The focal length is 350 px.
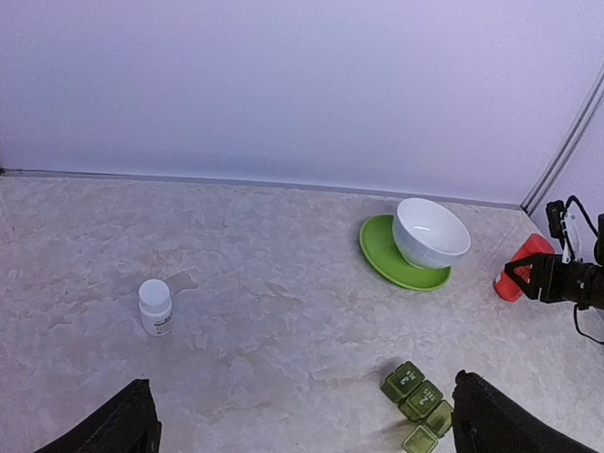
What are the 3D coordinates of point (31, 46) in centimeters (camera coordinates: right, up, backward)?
(-37.7, 25.1, -34.5)

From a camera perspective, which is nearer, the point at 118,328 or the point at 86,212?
the point at 118,328

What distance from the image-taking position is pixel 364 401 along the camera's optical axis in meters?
0.331

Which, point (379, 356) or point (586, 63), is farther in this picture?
point (586, 63)

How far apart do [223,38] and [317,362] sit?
0.421m

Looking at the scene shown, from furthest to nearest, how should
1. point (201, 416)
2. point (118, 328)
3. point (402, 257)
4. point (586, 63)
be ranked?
1. point (586, 63)
2. point (402, 257)
3. point (118, 328)
4. point (201, 416)

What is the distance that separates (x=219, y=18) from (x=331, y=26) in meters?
0.155

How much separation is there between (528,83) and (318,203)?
0.487 metres

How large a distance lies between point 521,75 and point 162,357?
28.93 inches

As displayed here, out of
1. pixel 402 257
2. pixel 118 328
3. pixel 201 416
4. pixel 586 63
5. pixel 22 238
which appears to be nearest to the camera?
pixel 201 416

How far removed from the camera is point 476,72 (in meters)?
0.529

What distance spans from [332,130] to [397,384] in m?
0.399

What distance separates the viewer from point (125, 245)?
0.401 meters

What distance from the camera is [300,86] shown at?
0.498 meters

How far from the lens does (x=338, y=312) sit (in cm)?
41.1

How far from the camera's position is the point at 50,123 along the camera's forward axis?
1.419 feet

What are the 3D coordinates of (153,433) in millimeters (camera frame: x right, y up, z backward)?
(-47, -65, -91)

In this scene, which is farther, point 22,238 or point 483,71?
point 483,71

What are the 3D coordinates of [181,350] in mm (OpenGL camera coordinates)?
(-120, -124, -325)

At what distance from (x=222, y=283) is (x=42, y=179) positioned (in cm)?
33.9

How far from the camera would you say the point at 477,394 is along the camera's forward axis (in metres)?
0.079

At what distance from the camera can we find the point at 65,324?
11.85 inches

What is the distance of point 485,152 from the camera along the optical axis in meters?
0.663
